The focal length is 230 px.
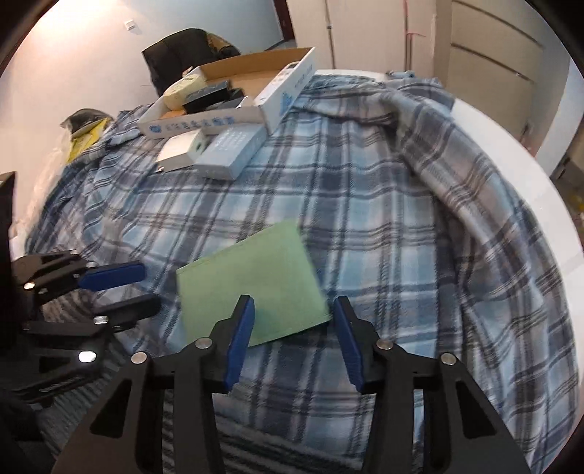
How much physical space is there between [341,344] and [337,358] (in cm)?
2.2

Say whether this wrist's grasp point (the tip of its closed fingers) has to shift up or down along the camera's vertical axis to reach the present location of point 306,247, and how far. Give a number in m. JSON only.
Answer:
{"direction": "up", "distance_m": 0.034}

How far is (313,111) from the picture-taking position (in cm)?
22.2

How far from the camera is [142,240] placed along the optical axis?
0.18 meters

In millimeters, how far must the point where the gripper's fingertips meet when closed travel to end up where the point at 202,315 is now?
61

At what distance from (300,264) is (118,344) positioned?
0.16m

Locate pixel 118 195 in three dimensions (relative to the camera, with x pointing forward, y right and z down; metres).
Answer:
(0.236, -0.236, -0.066)

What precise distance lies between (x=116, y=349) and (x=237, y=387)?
108 mm

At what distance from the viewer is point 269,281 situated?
0.13 meters

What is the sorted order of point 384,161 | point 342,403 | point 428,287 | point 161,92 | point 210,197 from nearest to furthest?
1. point 342,403
2. point 428,287
3. point 384,161
4. point 210,197
5. point 161,92

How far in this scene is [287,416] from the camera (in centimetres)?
9.9

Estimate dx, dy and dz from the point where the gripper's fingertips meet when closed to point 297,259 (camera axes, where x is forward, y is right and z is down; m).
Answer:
(0.004, 0.003, -0.027)

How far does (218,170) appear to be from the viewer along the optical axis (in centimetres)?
18.6

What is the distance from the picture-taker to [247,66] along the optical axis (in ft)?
0.96

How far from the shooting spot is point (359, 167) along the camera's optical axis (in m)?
0.17

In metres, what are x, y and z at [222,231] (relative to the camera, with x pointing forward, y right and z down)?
(0.169, -0.053, -0.009)

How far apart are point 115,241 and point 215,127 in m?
0.17

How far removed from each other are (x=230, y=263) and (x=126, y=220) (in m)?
0.15

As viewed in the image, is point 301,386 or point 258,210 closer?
point 301,386

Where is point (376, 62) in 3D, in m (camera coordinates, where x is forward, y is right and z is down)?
(1.045, 0.566, -1.199)

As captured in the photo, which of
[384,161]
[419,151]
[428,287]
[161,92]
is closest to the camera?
[428,287]

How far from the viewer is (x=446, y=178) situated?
120 mm

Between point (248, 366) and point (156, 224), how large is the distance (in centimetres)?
15.8

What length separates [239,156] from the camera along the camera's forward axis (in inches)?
7.18

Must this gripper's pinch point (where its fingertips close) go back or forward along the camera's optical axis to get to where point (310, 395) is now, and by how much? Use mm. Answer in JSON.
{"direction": "back", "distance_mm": 25}

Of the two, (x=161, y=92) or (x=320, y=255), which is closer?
(x=320, y=255)

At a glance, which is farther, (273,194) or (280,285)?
(273,194)
